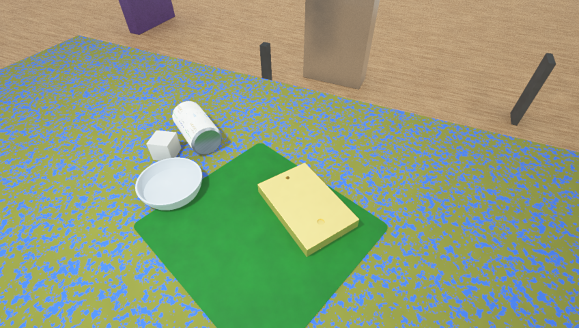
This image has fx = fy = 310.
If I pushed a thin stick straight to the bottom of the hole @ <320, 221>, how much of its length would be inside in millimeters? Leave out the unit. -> 3
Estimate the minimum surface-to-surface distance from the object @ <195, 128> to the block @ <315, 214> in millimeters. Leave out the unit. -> 147
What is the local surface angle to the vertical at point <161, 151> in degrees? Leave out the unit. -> 0
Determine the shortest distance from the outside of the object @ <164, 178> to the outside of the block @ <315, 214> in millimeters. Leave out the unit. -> 104
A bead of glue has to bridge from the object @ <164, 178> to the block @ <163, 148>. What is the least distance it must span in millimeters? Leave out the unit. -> 19
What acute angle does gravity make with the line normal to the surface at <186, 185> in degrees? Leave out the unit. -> 0
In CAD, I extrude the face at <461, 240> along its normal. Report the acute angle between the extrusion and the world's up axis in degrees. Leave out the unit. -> 0
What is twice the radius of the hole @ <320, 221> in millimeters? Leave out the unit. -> 12
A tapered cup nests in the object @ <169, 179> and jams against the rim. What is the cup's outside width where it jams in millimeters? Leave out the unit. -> 112
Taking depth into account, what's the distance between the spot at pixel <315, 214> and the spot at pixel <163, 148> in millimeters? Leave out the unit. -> 330
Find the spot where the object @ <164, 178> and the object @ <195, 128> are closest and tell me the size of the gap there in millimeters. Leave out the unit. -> 28
